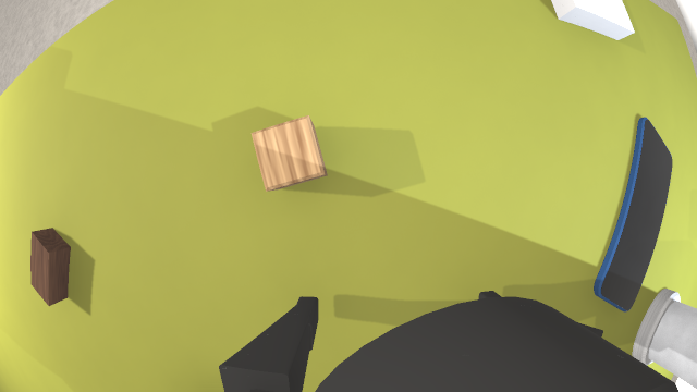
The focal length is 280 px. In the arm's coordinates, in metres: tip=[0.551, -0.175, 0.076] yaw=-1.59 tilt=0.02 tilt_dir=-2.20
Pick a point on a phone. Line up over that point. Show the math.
Phone: at (636, 220)
Where the gripper would land: (398, 301)
Gap right in the image ≈ 0.202 m
Gap up in the image ≈ 0.040 m
Image right, in the arm's axes = (cos(yaw), sin(yaw)) = (cos(-1.59), sin(-1.59)) = (-0.019, -1.000)
Image up, in the arm's axes = (-sin(yaw), cos(yaw)) = (1.000, -0.019)
Move = gap right * image right + gap up * image up = 0.202 * (-0.019, -1.000) + 0.040 * (1.000, -0.019) = (0.036, -0.203) m
Goal = tip + move = (0.551, -0.175) + (0.036, -0.203) = (0.587, -0.378) m
Length of the move = sqrt(0.036^2 + (-0.203)^2) = 0.206 m
Already lined up (within 0.02 m)? 0.206 >= 0.02, so no
